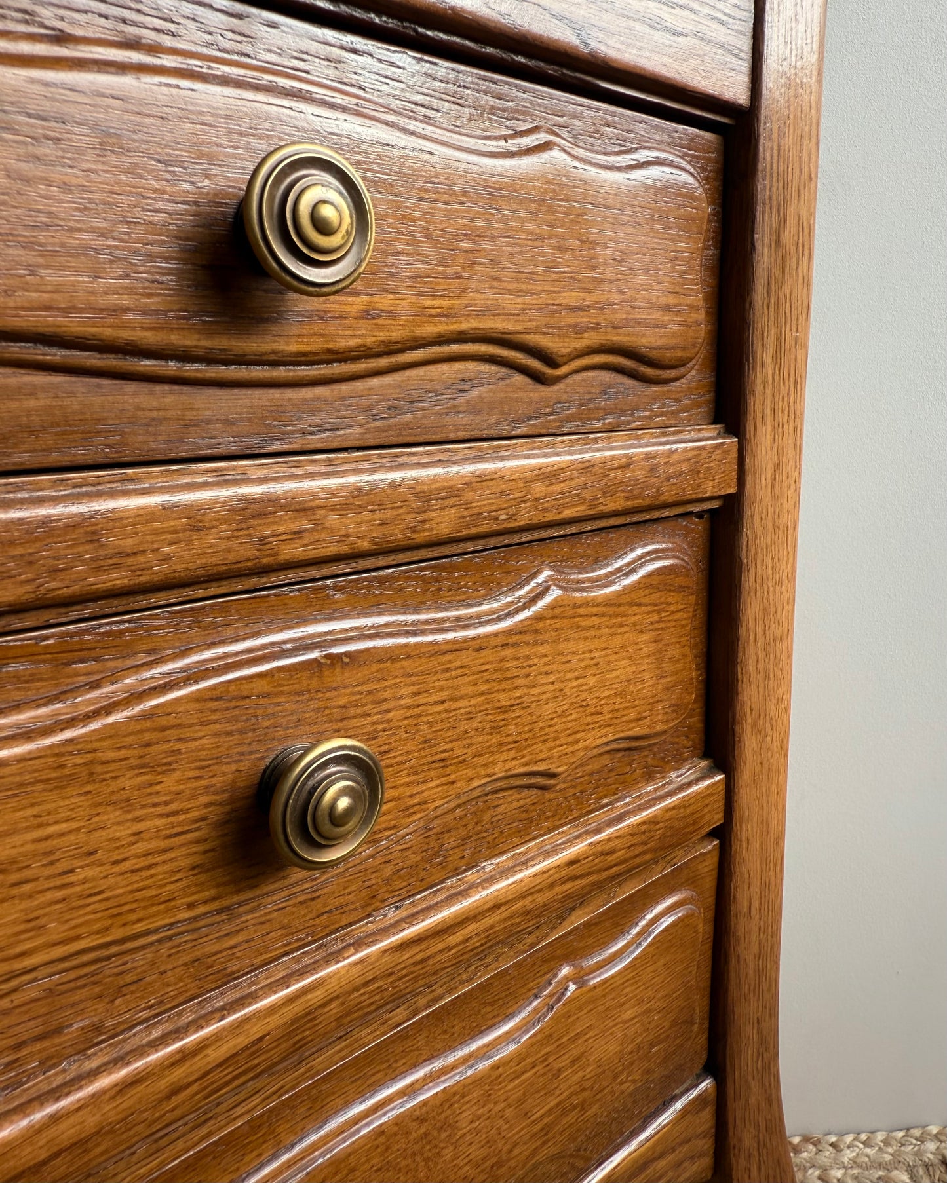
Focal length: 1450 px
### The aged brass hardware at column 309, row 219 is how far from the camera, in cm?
32.6 centimeters from the camera.

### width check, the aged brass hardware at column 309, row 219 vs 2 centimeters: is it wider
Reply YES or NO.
YES

